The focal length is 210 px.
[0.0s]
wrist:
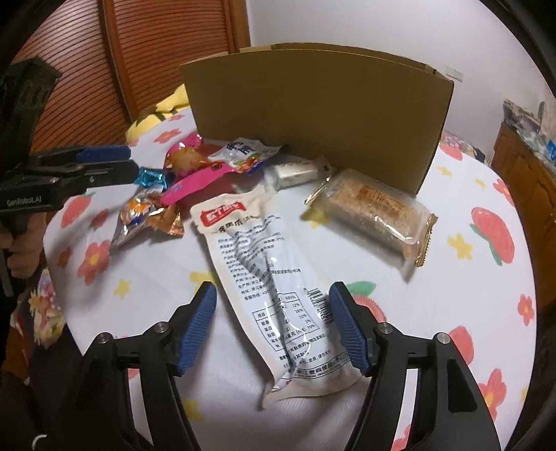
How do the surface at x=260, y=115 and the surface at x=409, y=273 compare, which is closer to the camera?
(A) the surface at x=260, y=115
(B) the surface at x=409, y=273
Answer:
(B) the surface at x=409, y=273
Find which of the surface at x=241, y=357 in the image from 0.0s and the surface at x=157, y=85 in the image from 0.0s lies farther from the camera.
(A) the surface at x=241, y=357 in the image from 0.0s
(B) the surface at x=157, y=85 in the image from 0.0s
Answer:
(B) the surface at x=157, y=85 in the image from 0.0s
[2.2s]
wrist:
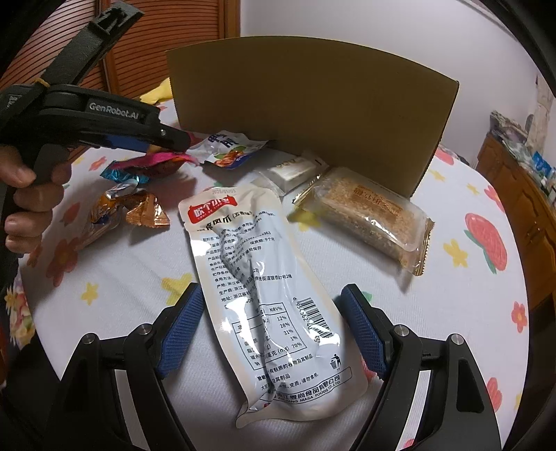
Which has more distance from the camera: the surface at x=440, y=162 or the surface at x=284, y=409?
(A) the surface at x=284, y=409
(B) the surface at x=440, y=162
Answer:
(B) the surface at x=440, y=162
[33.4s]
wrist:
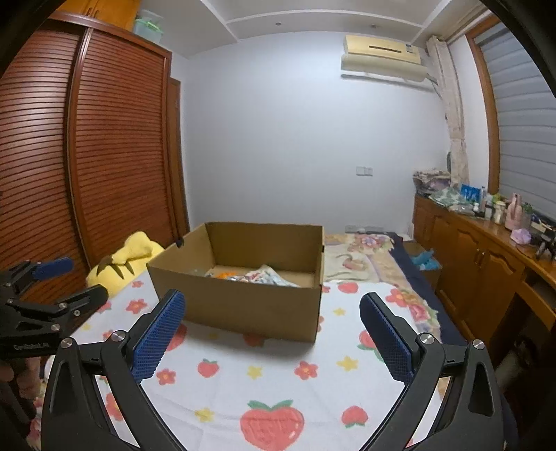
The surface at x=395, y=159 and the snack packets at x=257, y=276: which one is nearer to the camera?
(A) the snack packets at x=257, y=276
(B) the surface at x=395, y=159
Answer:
(A) the snack packets at x=257, y=276
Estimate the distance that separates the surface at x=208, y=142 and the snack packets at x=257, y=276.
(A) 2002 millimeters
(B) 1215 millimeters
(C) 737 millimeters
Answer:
(A) 2002 millimeters
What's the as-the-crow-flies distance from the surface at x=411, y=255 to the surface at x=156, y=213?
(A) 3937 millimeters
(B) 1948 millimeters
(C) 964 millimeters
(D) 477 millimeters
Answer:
(B) 1948 millimeters
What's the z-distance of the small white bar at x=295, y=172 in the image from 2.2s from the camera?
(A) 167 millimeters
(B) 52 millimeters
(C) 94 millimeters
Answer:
(A) 167 millimeters
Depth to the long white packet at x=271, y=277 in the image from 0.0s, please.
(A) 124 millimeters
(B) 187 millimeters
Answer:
(A) 124 millimeters
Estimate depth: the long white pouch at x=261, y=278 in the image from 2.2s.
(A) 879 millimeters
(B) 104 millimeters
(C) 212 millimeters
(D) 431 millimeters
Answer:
(B) 104 millimeters
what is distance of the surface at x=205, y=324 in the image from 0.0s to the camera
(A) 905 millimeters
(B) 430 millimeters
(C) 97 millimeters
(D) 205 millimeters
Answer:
(C) 97 millimeters
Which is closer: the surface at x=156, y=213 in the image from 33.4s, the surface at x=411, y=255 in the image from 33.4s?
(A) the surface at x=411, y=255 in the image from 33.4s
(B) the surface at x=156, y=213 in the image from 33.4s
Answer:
(B) the surface at x=156, y=213 in the image from 33.4s
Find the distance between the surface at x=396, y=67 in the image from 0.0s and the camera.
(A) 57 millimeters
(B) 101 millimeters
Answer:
(B) 101 millimeters
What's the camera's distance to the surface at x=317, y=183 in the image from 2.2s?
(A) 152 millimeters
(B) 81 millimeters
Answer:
(A) 152 millimeters
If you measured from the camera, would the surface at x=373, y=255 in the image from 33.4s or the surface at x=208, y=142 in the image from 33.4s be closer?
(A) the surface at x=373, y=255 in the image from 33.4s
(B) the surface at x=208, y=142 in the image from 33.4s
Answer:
(A) the surface at x=373, y=255 in the image from 33.4s
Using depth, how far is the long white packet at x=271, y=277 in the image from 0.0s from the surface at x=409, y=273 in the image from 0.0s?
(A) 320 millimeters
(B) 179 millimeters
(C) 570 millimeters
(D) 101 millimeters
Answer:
(D) 101 millimeters
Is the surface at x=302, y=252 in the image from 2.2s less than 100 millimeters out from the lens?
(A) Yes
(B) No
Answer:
(B) No
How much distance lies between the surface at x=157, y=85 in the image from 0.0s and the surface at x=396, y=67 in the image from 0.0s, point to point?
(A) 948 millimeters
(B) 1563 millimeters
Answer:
(A) 948 millimeters
